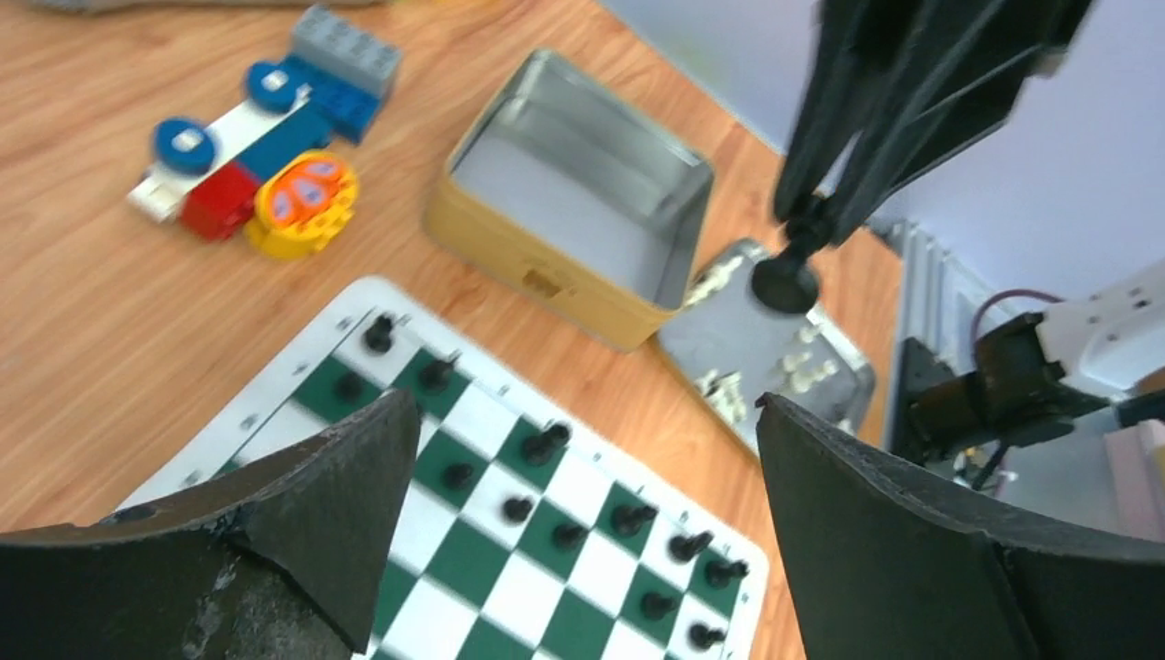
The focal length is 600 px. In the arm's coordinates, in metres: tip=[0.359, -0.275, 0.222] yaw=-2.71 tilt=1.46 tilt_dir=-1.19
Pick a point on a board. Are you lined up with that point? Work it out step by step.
Board: pixel (495, 594)
Going straight down, the gripper lands at: (423, 559)
Error right in the image ≈ 0.042 m
Error up in the image ≈ -0.015 m
Image right, in the arm's axes = (cos(yaw), sin(yaw)) = (cos(-2.71), sin(-2.71)) = (-0.908, -0.418)
Image up, in the arm's axes = (-sin(yaw), cos(yaw)) = (0.418, -0.908)
Move = error right · image right + error up · image up = 0.042 · (-0.908, -0.418) + (-0.015) · (0.418, -0.908) = (-0.044, -0.004) m
Target = tip + move = (0.359, -0.275) + (-0.044, -0.004) = (0.315, -0.279) m
Distance to move = √((-0.044)² + (-0.004)²) = 0.044 m
Lined up (within 0.02 m)? 0.044 ≥ 0.02, so no
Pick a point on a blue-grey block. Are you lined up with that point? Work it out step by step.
Blue-grey block: pixel (333, 44)
Going straight down, the gripper lands at: (423, 559)
Error right in the image ≈ -0.117 m
Error up in the image ≈ 0.301 m
Image right, in the arm's axes = (cos(yaw), sin(yaw)) = (cos(-2.71), sin(-2.71)) = (-0.908, -0.418)
Image up, in the arm's axes = (-sin(yaw), cos(yaw)) = (0.418, -0.908)
Move = error right · image right + error up · image up = -0.117 · (-0.908, -0.418) + 0.301 · (0.418, -0.908) = (0.232, -0.224) m
Target = tip + move = (0.359, -0.275) + (0.232, -0.224) = (0.591, -0.499) m
Distance to move = √(0.232² + (-0.224)²) = 0.322 m
Lined up (within 0.02 m)? 0.322 ≥ 0.02, so no
